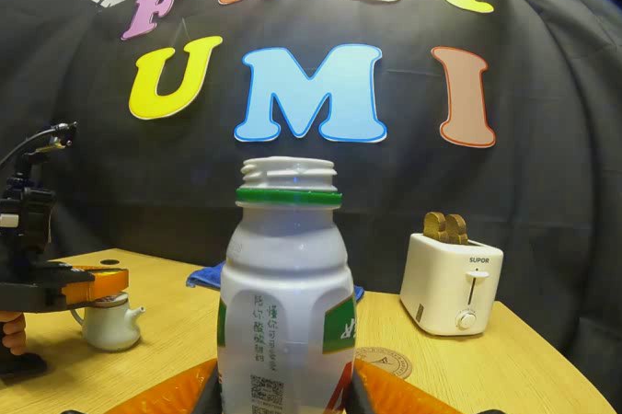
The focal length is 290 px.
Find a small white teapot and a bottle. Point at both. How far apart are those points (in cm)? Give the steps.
Small white teapot: at (109, 322), depth ~ 29.8 cm
Bottle: at (289, 305), depth ~ 8.5 cm
Offset across the image ~ 23.0 cm
Depth offset = 29.8 - 8.5 = 21.3 cm
Straight-line distance = sqrt(offset across the image**2 + depth offset**2) = sqrt(23.0**2 + 21.3**2) = 31.3 cm
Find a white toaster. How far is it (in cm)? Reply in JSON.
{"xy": [452, 271], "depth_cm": 37.7}
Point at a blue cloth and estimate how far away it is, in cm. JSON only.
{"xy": [207, 276], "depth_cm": 61.0}
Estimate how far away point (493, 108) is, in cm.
51.9
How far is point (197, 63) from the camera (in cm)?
66.8
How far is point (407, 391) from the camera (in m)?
0.09
